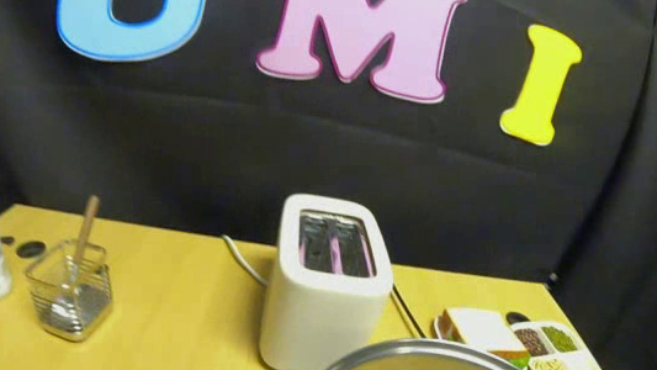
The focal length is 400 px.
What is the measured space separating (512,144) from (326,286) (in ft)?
2.045

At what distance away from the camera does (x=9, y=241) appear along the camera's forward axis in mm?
535

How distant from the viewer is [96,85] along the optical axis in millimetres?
629

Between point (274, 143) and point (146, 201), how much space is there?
288mm

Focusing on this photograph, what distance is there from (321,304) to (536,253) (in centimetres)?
79.0

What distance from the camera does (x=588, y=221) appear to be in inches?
35.85

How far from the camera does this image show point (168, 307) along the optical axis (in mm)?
496

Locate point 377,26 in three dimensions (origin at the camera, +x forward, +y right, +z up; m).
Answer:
(0.671, 0.097, 0.332)

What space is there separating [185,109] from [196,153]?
0.324ft

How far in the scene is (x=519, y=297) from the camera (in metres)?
0.715

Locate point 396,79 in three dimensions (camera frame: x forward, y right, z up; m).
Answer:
(0.714, 0.130, 0.227)

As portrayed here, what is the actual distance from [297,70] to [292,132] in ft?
0.428

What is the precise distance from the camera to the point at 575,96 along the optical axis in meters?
0.777

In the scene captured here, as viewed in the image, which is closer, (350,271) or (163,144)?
(350,271)

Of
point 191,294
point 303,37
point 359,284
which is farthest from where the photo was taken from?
point 303,37

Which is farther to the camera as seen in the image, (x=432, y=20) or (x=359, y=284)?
(x=432, y=20)

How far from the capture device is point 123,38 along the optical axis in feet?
1.977

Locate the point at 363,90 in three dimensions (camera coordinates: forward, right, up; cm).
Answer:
(71.4, 6.7, 20.0)

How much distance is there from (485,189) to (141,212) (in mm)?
735

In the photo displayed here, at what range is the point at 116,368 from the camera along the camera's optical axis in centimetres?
36.5

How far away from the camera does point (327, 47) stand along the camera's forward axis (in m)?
0.675

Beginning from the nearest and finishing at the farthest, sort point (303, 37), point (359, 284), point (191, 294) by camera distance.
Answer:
point (359, 284) → point (191, 294) → point (303, 37)

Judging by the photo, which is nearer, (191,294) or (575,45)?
(191,294)
